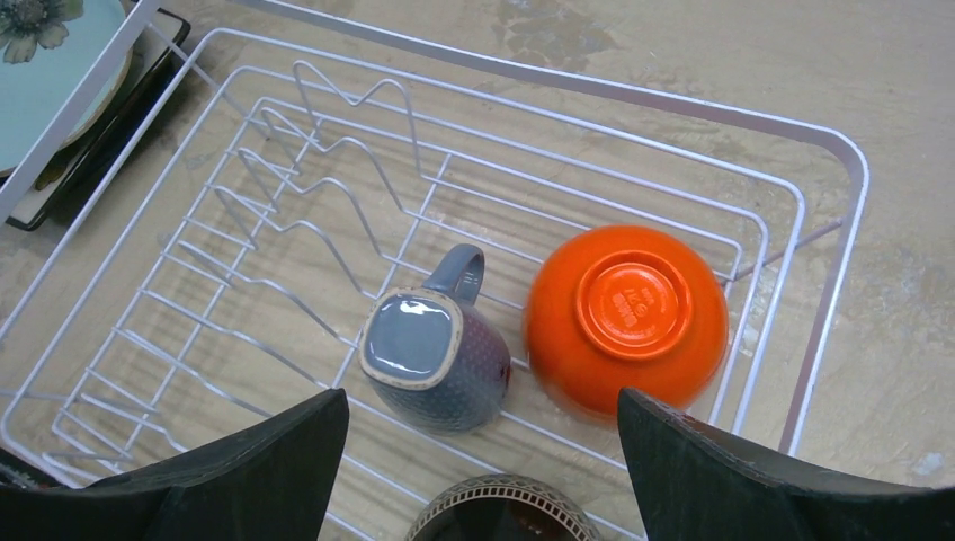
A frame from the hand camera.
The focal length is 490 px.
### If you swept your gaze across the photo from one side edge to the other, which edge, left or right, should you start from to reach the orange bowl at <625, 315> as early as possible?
right

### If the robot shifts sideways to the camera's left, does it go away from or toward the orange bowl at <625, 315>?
away from

